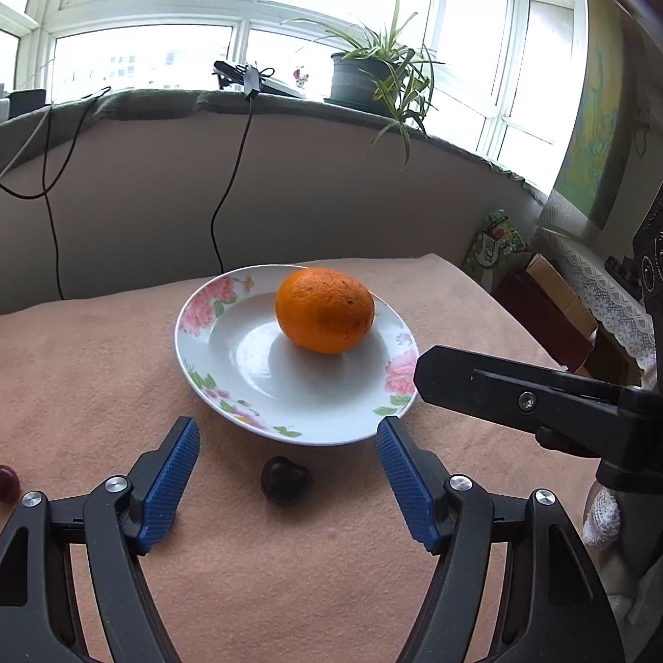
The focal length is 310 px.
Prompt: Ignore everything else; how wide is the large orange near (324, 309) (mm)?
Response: I'd put it at 72 mm.

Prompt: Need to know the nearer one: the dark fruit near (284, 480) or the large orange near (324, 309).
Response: The dark fruit is in front.

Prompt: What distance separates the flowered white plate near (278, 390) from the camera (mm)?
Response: 214 mm or so.

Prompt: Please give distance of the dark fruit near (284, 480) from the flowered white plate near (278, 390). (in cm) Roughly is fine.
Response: Looks like 7 cm.

